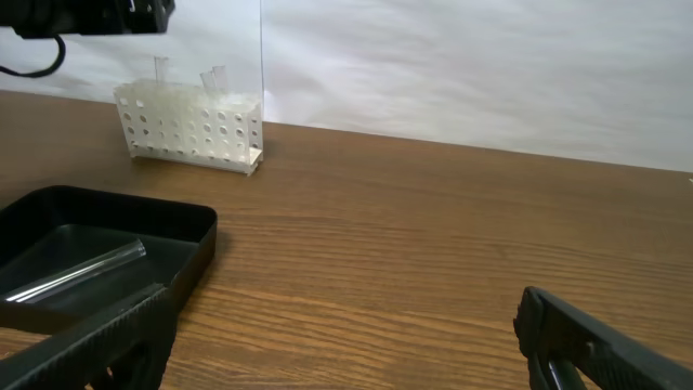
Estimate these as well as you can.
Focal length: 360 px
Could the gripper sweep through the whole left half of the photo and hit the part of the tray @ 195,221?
yes
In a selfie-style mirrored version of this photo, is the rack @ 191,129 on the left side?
no
